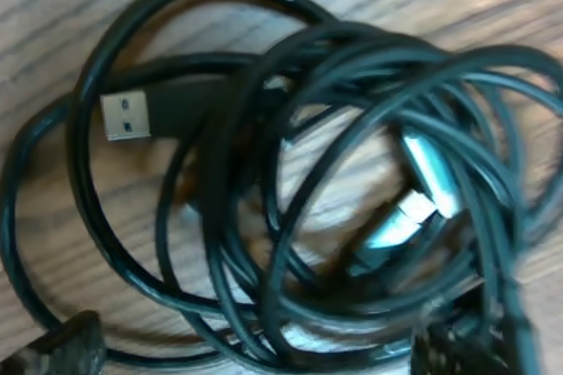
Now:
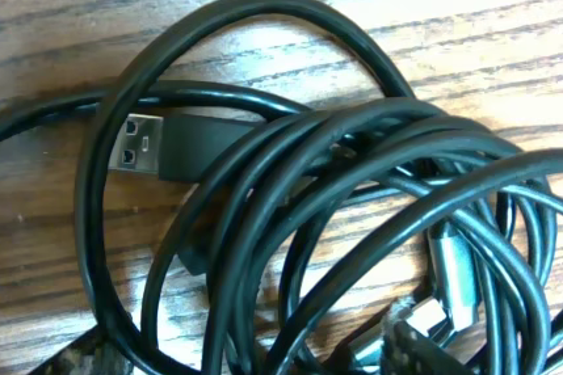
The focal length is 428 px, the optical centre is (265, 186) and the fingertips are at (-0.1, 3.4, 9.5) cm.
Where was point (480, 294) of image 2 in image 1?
[459, 184]
